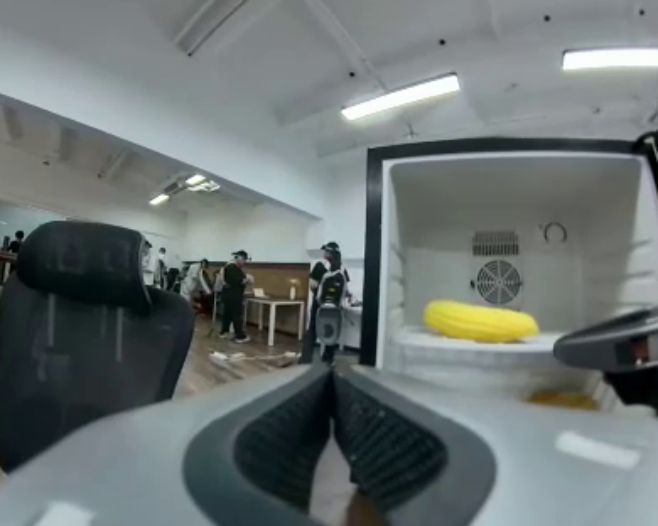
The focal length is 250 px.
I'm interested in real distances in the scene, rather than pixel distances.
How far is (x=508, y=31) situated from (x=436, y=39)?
715 millimetres

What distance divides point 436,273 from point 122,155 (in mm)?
5096

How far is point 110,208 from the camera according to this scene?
395.5 cm

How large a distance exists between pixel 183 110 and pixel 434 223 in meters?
2.837

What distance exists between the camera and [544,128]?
2488mm

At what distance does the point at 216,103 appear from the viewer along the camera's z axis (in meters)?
2.463

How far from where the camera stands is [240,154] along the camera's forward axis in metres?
2.794

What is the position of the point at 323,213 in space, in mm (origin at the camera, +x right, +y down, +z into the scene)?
(-96, -811, 4076)

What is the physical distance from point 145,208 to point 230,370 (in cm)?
400.1

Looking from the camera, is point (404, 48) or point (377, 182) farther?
point (404, 48)

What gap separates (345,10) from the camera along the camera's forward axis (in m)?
1.637

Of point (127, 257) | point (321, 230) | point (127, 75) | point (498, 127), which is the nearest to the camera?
point (127, 257)

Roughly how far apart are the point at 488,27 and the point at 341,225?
10.436 ft

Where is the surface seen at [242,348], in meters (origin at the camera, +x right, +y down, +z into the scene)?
(-1.282, 1.283, 3.613)

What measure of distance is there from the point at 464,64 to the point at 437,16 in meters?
0.629

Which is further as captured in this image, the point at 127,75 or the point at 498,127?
the point at 498,127

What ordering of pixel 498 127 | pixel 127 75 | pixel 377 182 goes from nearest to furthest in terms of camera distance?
pixel 377 182, pixel 127 75, pixel 498 127

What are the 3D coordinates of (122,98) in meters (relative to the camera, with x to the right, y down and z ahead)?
(-1.876, -1.448, 1.629)

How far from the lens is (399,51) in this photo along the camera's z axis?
6.710 feet

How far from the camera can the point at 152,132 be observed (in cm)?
193.0

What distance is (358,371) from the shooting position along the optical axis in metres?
0.103

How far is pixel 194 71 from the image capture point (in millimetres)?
2171

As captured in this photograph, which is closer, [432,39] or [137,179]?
[432,39]
